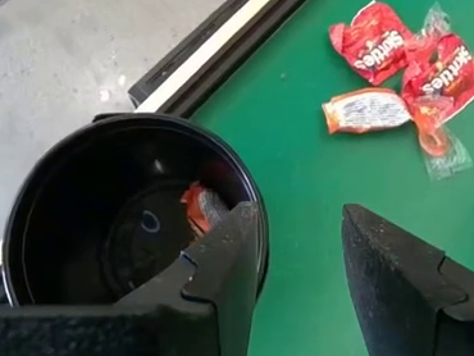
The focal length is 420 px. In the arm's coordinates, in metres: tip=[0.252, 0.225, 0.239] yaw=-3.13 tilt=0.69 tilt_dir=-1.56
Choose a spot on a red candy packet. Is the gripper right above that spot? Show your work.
Red candy packet: pixel (369, 41)
Where the gripper would land: (278, 272)
Offset right in the image ≈ 0.087 m
Offset up in the image ≈ 0.204 m
Image right, in the arm's axes = (cos(yaw), sin(yaw)) = (cos(-3.13), sin(-3.13)) = (-1.000, -0.012)
Image up, in the arm's axes = (-sin(yaw), cos(yaw)) = (0.012, -1.000)
Move = offset right × image right + offset up × image up = 0.087 × (-1.000, -0.012) + 0.204 × (0.012, -1.000) = (-0.085, -0.205) m
New position = tip + move = (0.252, 0.225) + (-0.085, -0.205) = (0.167, 0.020) m
Length of the move = √((-0.085)² + (-0.205)²) = 0.222 m
Lined up (within 0.02 m)? 0.222 ≥ 0.02, so no
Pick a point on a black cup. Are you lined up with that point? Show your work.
Black cup: pixel (99, 232)
Where the gripper would land: (278, 272)
Offset right in the image ≈ -0.143 m
Offset up in the image ≈ 0.030 m
Image right, in the arm's axes = (cos(yaw), sin(yaw)) = (cos(-3.13), sin(-3.13)) = (-1.000, -0.012)
Image up, in the arm's axes = (-sin(yaw), cos(yaw)) = (0.012, -1.000)
Move = offset right × image right + offset up × image up = -0.143 × (-1.000, -0.012) + 0.030 × (0.012, -1.000) = (0.143, -0.028) m
New position = tip + move = (0.252, 0.225) + (0.143, -0.028) = (0.395, 0.197) m
Length of the move = √(0.143² + (-0.028)²) = 0.146 m
Lined up (within 0.02 m)? 0.146 ≥ 0.02, so no
